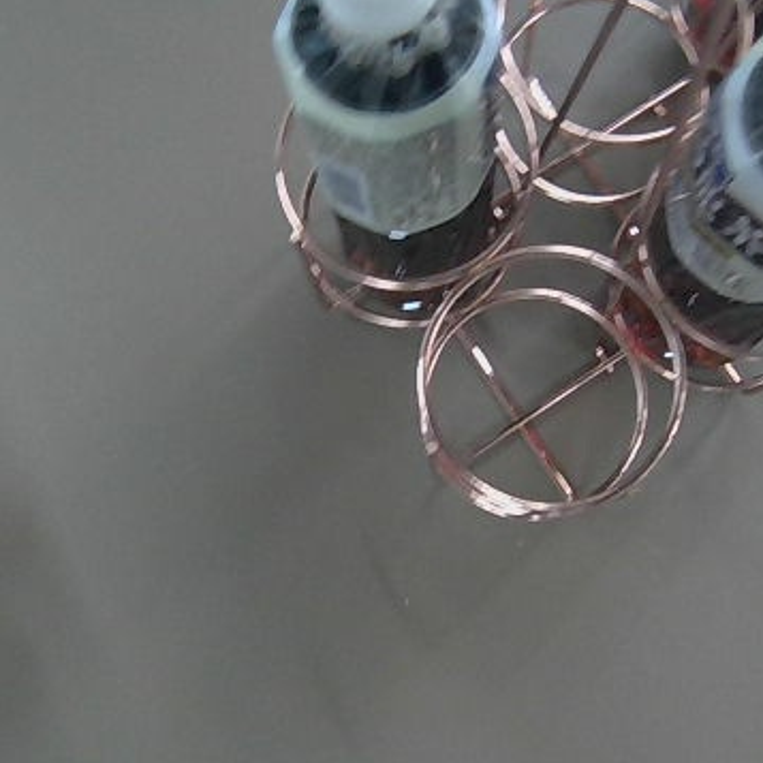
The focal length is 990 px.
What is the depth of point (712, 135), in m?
0.290
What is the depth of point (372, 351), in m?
0.421
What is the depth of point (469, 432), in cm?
41.7
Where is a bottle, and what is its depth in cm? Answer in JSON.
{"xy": [387, 30], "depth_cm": 25.3}
